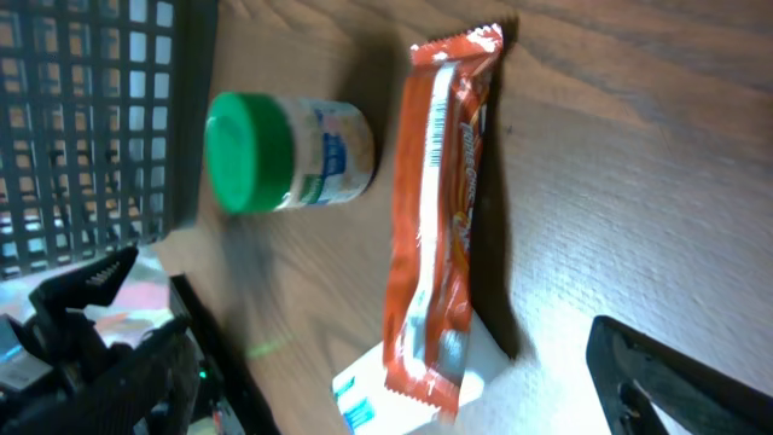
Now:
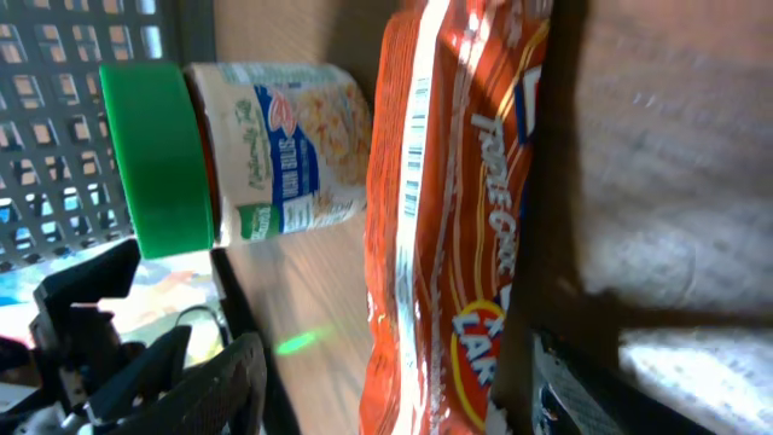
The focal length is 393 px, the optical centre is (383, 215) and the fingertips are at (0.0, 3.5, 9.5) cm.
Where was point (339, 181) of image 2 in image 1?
[356, 169]
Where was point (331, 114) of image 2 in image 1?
[352, 129]
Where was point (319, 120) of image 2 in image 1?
[347, 131]
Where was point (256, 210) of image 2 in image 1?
[314, 179]
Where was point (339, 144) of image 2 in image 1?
[357, 146]
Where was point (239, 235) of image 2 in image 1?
[298, 197]
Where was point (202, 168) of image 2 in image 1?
[291, 150]
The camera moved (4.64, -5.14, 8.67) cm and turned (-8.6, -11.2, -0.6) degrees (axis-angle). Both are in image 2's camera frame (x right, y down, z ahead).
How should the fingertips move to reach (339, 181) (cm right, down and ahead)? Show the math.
Same point in image 1: (356, 169)
Lens distortion: small
With the camera's turn undone = (356, 169) rotated by (8.6, 11.2, 0.6) degrees = (434, 107)
Shift in x = 434 - 339 = 95 px
Pixels from centre = 434 - 383 = 51 px
Depth = (focal length × move right - pixels from centre × move ahead) / shift = (393 × 4.64 - 51 × 8.67) / 95 = (1823.52 - 442.17) / 95 = 1381.35 / 95 = 14.5 cm
Right of the camera = (x - centre x) × depth / focal length = (339 - 383) × 14.5 / 393 = -1.6 cm
Down from the camera = (y - centre y) × depth / focal length = (181 - 215) × 14.5 / 393 = -1.3 cm
From the fingertips = (right, down, depth) - fingertips = (-1.6, -1.3, 14.5) - (0.0, 3.5, 9.5) = (-1.6, -4.8, 5.0) cm
Between the fingers? no
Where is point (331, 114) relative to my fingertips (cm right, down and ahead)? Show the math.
Same point in image 1: (352, 129)
Lens distortion: small
With the camera's turn undone = (352, 129) rotated by (8.6, 11.2, 0.6) degrees = (431, 64)
Shift in x = 431 - 331 = 100 px
Pixels from centre = 431 - 383 = 48 px
Depth = (focal length × move right - pixels from centre × move ahead) / shift = (393 × 4.64 - 48 × 8.67) / 100 = (1823.52 - 416.16) / 100 = 1407.36 / 100 = 14.1 cm
Right of the camera = (x - centre x) × depth / focal length = (331 - 383) × 14.1 / 393 = -1.9 cm
Down from the camera = (y - centre y) × depth / focal length = (114 - 215) × 14.1 / 393 = -3.6 cm
From the fingertips = (right, down, depth) - fingertips = (-1.9, -3.6, 14.1) - (0.0, 3.5, 9.5) = (-1.9, -7.1, 4.6) cm
Between the fingers? no
